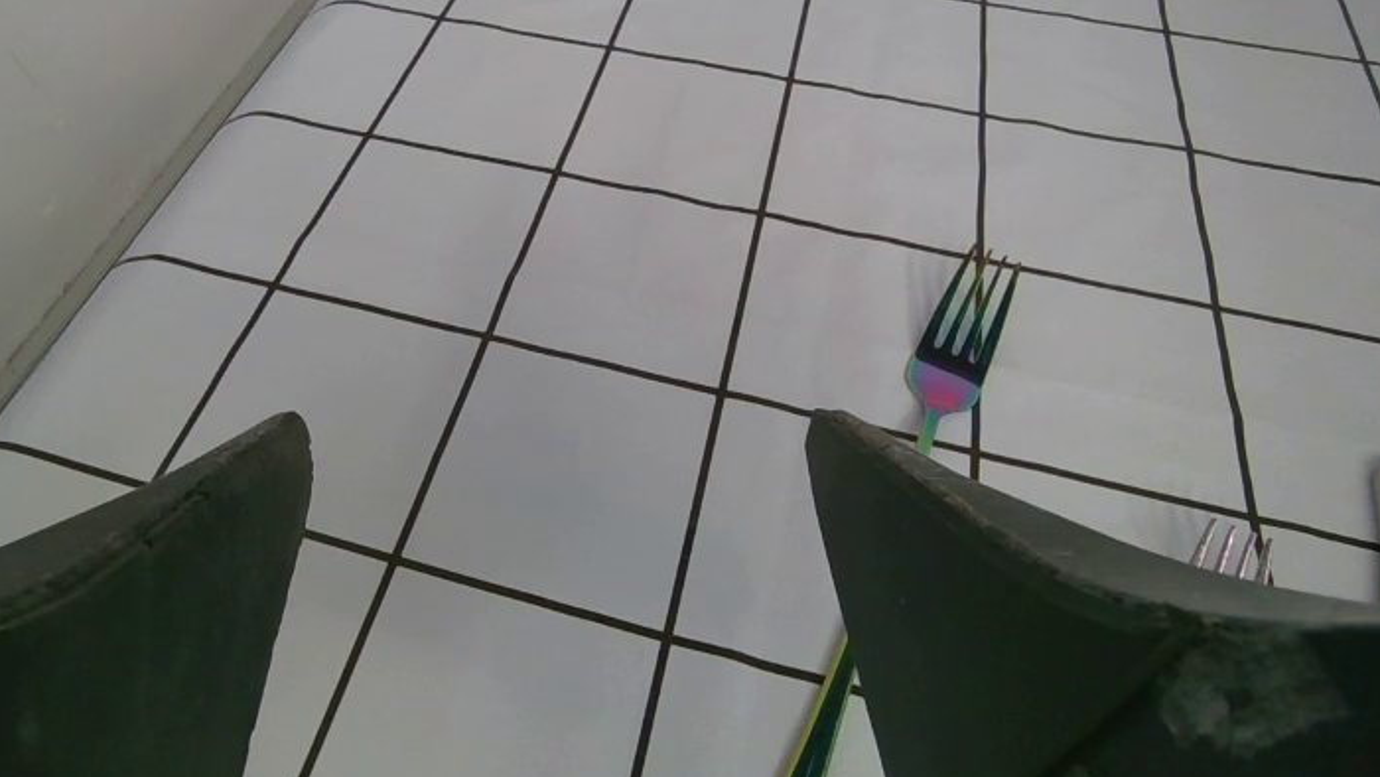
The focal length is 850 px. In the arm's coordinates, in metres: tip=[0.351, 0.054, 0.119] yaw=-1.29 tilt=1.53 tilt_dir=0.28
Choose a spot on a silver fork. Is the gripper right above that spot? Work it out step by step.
Silver fork: pixel (1256, 547)
Spot straight below the gripper: (566, 632)
Offset right in the image: about 0.204 m
Offset up in the image: about 0.023 m
Image right, in the arm's axes = (cos(yaw), sin(yaw)) = (cos(-1.29), sin(-1.29)) = (0.277, -0.961)
Image up, in the arm's axes = (-sin(yaw), cos(yaw)) = (0.961, 0.277)
Move = offset right * image right + offset up * image up = 0.204 * (0.277, -0.961) + 0.023 * (0.961, 0.277) = (0.079, -0.190) m
Goal = tip + move = (0.351, 0.054) + (0.079, -0.190) = (0.430, -0.136) m
Length of the move = sqrt(0.079^2 + (-0.190)^2) = 0.206 m
Lined up (within 0.02 m)? 0.206 >= 0.02, so no
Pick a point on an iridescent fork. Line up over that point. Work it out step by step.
Iridescent fork: pixel (961, 334)
Spot straight below the gripper: (566, 632)
Offset right in the image: about 0.136 m
Offset up in the image: about 0.099 m
Image right, in the arm's axes = (cos(yaw), sin(yaw)) = (cos(-1.29), sin(-1.29)) = (0.277, -0.961)
Image up, in the arm's axes = (-sin(yaw), cos(yaw)) = (0.961, 0.277)
Move = offset right * image right + offset up * image up = 0.136 * (0.277, -0.961) + 0.099 * (0.961, 0.277) = (0.133, -0.103) m
Goal = tip + move = (0.351, 0.054) + (0.133, -0.103) = (0.484, -0.049) m
Length of the move = sqrt(0.133^2 + (-0.103)^2) = 0.168 m
Lined up already (within 0.02 m)? 0.168 >= 0.02, so no
